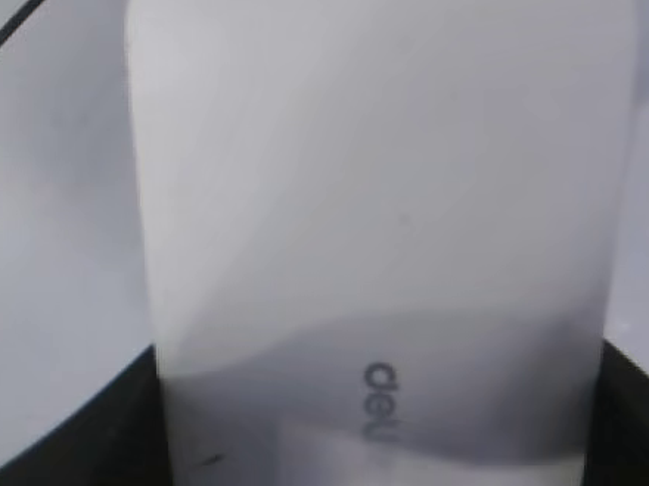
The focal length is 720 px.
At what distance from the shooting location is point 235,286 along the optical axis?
0.094 meters

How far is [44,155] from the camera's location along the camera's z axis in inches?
7.11

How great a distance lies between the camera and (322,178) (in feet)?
0.290

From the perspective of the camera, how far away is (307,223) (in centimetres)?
9.0

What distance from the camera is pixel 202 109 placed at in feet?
0.286

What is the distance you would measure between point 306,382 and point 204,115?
0.123 feet

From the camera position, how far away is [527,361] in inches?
3.75

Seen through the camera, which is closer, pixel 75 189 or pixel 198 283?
pixel 198 283

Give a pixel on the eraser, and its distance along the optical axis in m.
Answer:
(381, 165), 0.087 m

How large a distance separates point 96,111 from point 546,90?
125 mm

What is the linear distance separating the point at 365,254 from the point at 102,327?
0.123 meters

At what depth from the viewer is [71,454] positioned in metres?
0.085

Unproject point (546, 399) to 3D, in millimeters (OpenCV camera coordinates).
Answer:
(30, 21, 97)

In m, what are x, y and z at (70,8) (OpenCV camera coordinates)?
(-0.057, -0.054, 0.170)

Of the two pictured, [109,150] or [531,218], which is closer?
[531,218]

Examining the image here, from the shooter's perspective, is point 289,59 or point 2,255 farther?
point 2,255

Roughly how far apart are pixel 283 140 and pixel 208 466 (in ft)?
0.159

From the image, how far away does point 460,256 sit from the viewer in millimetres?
90
